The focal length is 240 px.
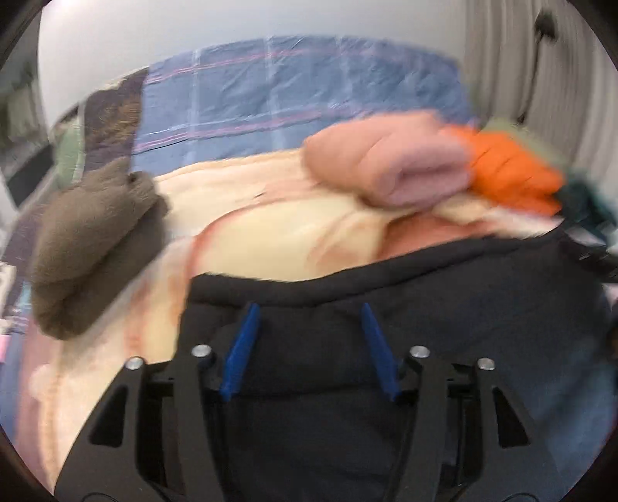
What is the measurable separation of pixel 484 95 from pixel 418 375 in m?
1.656

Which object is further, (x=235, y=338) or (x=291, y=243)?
(x=291, y=243)

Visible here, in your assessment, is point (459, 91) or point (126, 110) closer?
point (126, 110)

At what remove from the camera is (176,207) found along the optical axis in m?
0.429

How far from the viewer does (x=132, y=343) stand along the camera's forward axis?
168 mm

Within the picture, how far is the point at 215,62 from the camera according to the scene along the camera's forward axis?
68.4 cm

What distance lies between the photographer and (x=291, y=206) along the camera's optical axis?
1.057ft

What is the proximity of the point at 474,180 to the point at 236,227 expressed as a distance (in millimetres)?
387

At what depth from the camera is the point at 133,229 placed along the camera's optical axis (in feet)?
0.724

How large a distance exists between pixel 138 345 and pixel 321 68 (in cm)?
101.1

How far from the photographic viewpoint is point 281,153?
58.5 centimetres

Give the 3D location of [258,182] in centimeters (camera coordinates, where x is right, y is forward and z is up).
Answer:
(-11.6, 52.0, 14.2)

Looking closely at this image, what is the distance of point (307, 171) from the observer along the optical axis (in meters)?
0.470

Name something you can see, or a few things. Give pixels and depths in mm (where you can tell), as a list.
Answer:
- curtain (521, 58)
- blue plaid sheet (290, 89): 757 mm
- black padded jacket (443, 309)

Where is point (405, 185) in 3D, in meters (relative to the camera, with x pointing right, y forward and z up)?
(0.127, 0.289, 0.078)

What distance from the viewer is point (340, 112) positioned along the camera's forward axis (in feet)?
2.581

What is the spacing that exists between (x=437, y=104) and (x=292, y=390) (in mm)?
1174

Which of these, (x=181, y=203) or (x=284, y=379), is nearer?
(x=284, y=379)
